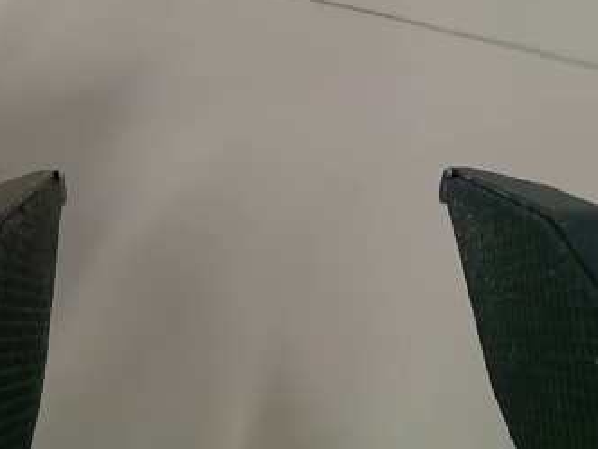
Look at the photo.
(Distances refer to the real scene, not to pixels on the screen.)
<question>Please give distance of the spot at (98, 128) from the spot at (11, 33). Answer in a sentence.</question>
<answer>It comes to 2.8 inches.</answer>
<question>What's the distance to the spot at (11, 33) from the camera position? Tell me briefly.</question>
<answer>10.1 inches.</answer>
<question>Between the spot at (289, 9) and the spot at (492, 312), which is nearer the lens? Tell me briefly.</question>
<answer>The spot at (492, 312), it seems.</answer>
